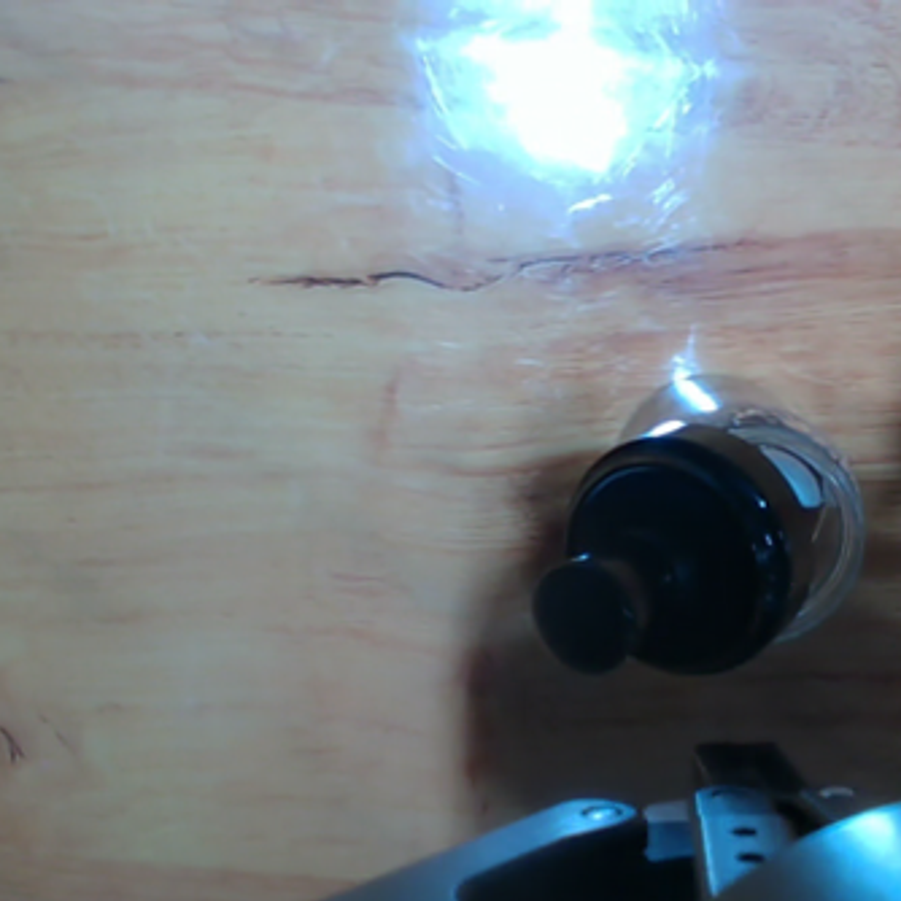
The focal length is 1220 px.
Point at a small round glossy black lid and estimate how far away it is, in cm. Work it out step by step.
Pixel: (675, 584)
Endpoints: (569, 546), (809, 553)
Span in pixels = √((809 - 569)² + (553 - 546)²) = 240 px
Physical span ≈ 6.0 cm
Distance from the camera = focal length · physical span / span in pixels = 1220 · 6.0 / 240 = 30.5 cm
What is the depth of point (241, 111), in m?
0.401
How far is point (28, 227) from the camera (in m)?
0.410
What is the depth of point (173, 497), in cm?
42.7
